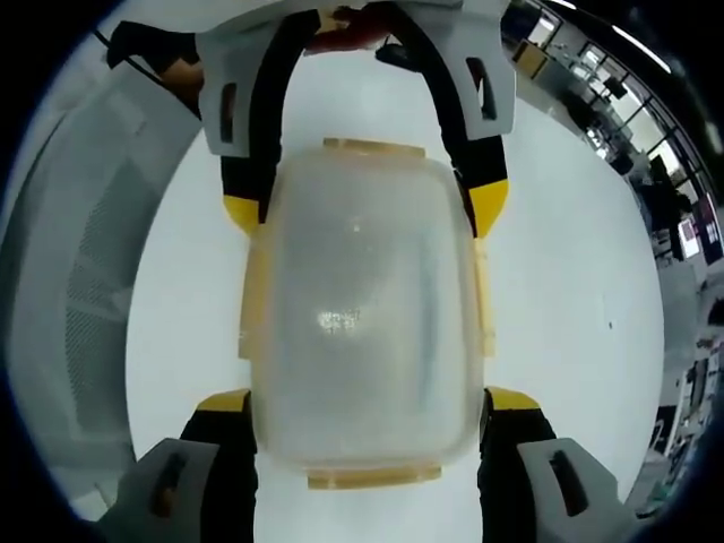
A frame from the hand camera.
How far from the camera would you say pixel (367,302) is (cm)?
13.4cm from the camera.
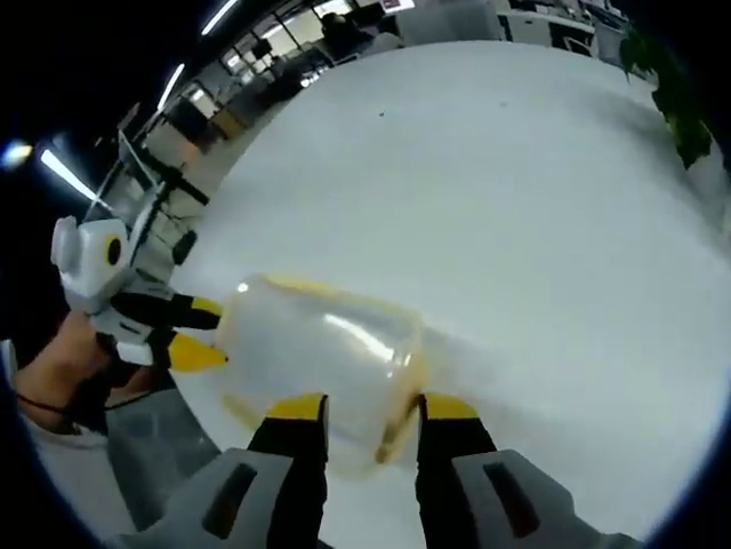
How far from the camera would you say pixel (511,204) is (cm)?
20.1cm from the camera.
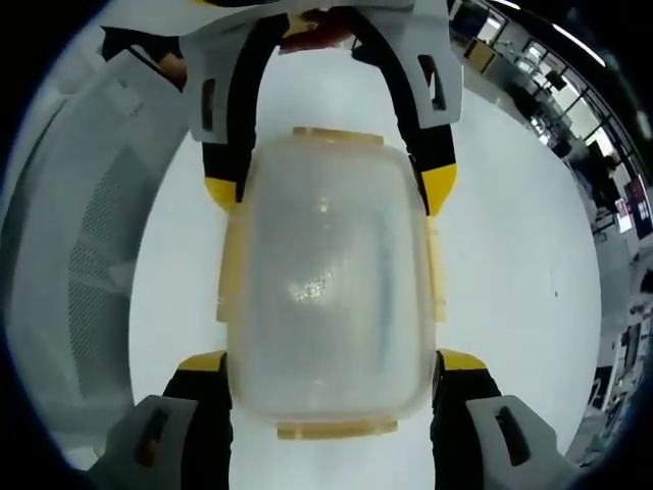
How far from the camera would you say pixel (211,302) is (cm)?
15.6cm from the camera.
